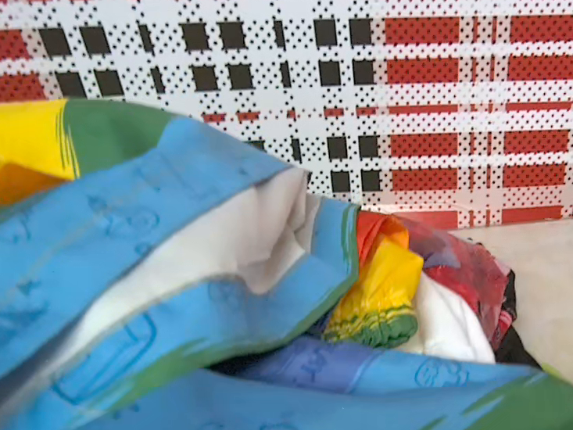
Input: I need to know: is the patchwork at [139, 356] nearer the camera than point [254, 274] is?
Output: Yes
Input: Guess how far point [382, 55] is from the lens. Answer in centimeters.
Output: 48.6cm
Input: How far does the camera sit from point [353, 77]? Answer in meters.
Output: 0.499m
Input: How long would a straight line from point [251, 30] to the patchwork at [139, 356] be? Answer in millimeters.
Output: 393mm
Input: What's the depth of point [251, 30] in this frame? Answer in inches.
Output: 19.5in
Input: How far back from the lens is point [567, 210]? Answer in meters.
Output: 0.517m
